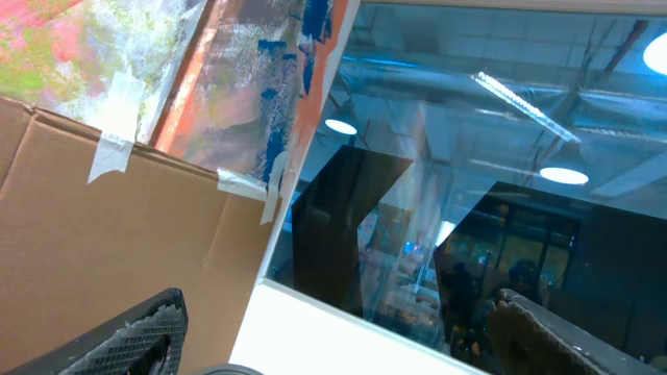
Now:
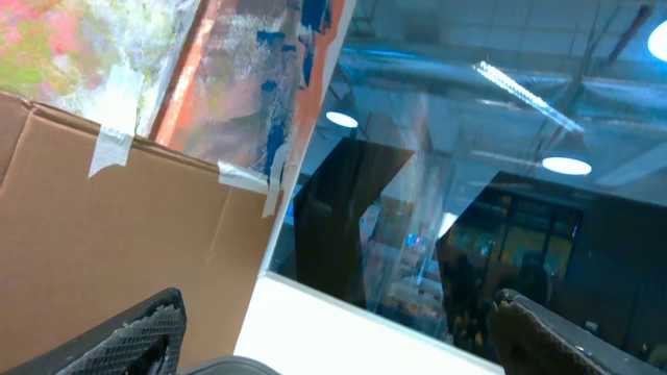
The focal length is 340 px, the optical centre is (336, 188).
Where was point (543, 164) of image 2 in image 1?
[540, 173]
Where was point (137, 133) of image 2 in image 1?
[137, 140]
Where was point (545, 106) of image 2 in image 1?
[542, 117]
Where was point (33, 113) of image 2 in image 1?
[35, 118]
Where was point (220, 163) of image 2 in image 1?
[219, 169]
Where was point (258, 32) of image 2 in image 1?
[260, 41]
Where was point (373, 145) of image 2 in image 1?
[372, 153]
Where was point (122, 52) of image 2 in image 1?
[124, 60]
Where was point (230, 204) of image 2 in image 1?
[229, 211]
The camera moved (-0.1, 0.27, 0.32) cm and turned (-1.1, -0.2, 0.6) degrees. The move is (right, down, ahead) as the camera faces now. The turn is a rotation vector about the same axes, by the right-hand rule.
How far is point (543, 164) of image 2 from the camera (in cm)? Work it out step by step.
Match in image 1: (540, 173)
Lens distortion: small
Without the rotation = (540, 173) rotated by (1.1, 0.2, -0.6) degrees = (542, 164)
Parallax in x = 542 - 543 = -1 px, too small to triangulate
Estimated depth ≈ 77.6 cm
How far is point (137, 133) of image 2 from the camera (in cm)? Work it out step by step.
Match in image 1: (137, 140)
Lens distortion: small
Without the rotation = (137, 140) rotated by (1.1, 0.2, -0.6) degrees = (138, 136)
Parallax in y = 136 - 133 = 3 px, too small to triangulate
Estimated depth ≈ 51.7 cm
